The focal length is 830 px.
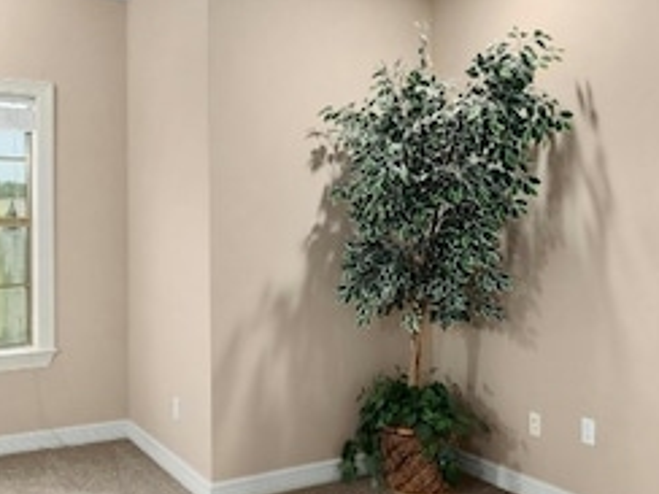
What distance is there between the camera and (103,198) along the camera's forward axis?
496 centimetres

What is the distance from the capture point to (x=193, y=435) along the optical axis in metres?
4.13

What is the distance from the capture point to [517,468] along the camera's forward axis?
13.1ft

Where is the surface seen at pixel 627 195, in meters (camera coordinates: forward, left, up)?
(3.44, -1.24, 0.21)

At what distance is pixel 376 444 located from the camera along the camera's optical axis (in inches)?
162

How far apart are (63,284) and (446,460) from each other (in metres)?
2.43

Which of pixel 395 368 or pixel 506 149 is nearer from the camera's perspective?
pixel 506 149

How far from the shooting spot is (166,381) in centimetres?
447

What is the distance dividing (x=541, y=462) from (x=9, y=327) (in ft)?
10.1

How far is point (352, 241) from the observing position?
4084mm

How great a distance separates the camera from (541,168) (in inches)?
151

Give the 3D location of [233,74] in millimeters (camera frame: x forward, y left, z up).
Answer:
(3985, 459, 823)

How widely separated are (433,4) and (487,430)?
231 cm

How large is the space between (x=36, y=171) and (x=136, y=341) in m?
1.14

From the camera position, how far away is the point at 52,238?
4.80 metres

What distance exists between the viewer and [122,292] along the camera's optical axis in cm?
502

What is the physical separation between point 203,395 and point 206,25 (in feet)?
5.80

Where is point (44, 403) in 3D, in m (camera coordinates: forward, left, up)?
(4.81, 1.66, -0.92)

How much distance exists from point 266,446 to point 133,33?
2.54 m

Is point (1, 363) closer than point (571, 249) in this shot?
No
